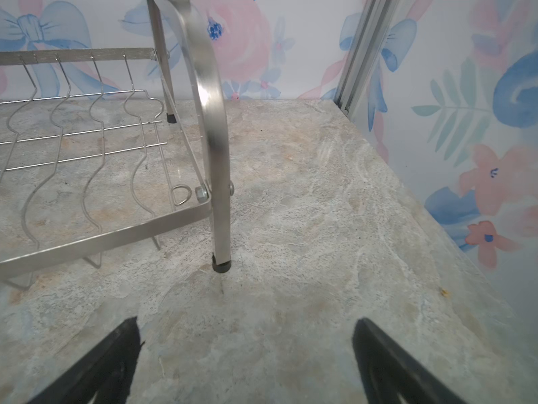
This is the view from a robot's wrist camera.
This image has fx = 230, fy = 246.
tool tip to the rack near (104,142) - 11.4 in
